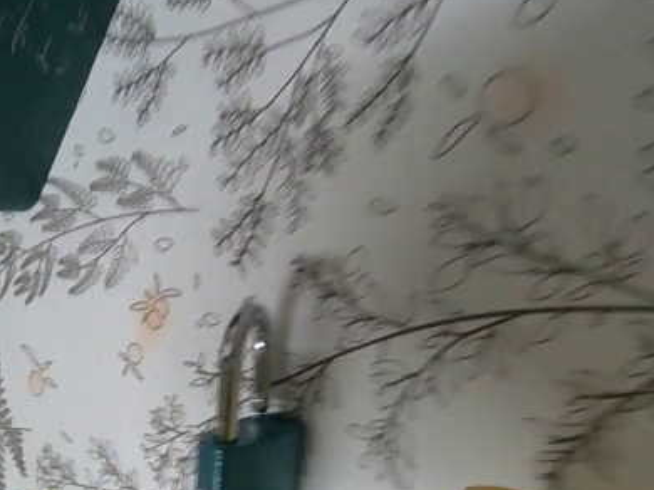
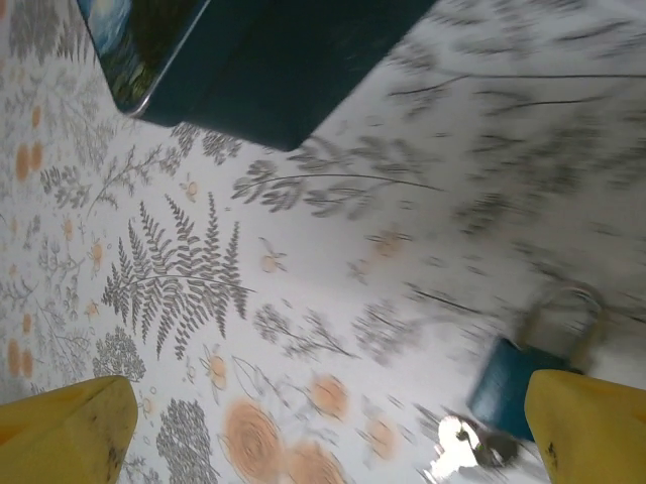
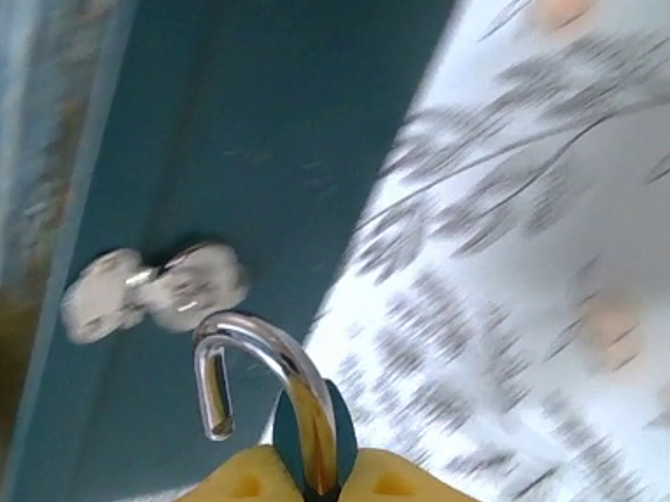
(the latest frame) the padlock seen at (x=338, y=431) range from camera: 90 mm
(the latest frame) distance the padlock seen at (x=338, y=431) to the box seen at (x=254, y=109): 68 mm
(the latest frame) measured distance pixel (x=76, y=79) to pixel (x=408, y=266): 83 mm
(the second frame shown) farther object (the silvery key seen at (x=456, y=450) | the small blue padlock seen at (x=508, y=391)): the silvery key
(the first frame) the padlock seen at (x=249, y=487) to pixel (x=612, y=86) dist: 89 mm
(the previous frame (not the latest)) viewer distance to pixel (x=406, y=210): 147 mm
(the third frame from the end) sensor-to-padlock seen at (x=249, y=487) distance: 119 mm
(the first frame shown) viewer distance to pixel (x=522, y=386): 105 mm
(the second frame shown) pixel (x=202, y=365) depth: 218 mm
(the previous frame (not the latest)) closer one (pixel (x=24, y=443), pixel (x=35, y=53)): pixel (x=24, y=443)
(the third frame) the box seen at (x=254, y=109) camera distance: 131 mm
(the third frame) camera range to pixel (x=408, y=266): 161 mm
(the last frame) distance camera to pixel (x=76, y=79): 121 mm
